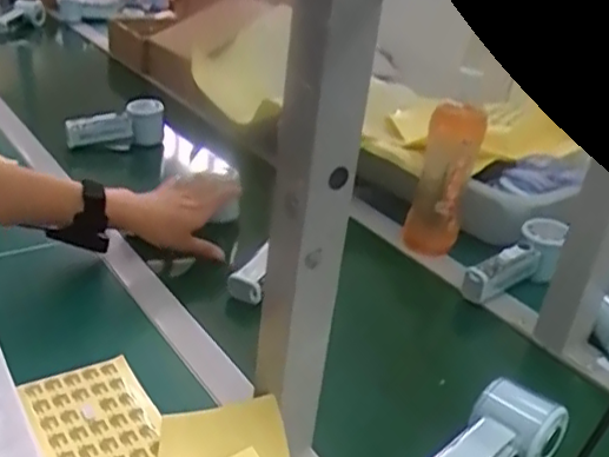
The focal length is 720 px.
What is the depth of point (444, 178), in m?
0.84
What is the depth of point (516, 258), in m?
0.80
